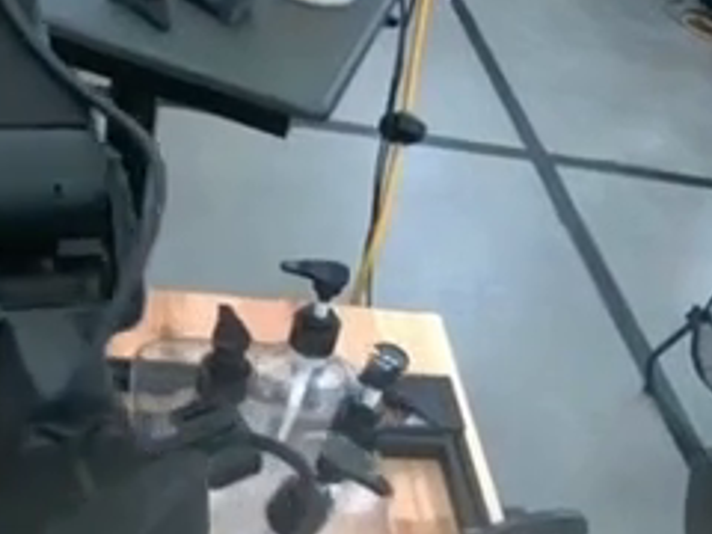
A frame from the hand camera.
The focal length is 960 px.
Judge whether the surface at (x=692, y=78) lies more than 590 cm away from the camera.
nope
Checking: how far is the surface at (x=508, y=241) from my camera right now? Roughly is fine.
Depth: 267 cm.
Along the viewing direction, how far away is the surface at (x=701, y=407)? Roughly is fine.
Roughly 227 cm from the viewpoint.
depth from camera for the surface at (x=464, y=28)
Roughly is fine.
That's 383 cm.
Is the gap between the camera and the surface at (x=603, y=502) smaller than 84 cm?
nope
